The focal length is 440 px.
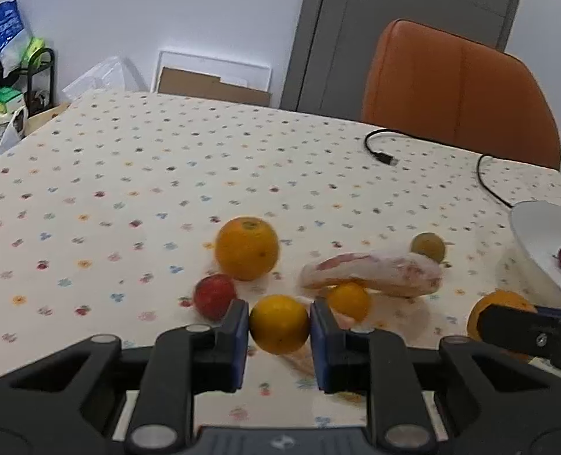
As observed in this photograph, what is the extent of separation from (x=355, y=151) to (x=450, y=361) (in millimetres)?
410

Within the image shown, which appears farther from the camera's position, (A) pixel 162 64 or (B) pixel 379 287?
(A) pixel 162 64

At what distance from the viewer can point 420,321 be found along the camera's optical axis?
258 mm

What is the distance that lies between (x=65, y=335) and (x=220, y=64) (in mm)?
1597

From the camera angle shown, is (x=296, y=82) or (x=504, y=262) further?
(x=296, y=82)

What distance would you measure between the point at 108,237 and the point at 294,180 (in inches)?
7.05

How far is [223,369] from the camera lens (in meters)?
0.10

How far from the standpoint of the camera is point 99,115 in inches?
16.79

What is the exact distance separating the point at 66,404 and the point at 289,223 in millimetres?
264

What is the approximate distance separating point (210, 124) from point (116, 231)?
0.742ft

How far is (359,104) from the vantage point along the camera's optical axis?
1.73m

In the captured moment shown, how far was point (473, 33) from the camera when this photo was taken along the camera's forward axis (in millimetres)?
1554

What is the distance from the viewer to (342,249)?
1.013 feet

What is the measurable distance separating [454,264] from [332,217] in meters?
0.10

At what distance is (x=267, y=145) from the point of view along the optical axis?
0.44 meters

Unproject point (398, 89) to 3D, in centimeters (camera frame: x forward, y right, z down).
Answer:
(63.0, 18.3, -21.2)

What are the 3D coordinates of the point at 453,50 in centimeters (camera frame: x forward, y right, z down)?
(70.7, 31.9, -32.4)

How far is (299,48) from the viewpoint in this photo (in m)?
1.60

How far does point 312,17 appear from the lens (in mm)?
1534

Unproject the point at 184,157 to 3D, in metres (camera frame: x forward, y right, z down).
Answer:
(0.383, -0.087, -0.063)

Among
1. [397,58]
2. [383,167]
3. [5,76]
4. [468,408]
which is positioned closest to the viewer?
[468,408]

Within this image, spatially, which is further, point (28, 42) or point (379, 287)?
point (28, 42)

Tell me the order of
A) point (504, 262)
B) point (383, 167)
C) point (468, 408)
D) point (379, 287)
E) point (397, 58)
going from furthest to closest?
point (397, 58), point (383, 167), point (504, 262), point (379, 287), point (468, 408)
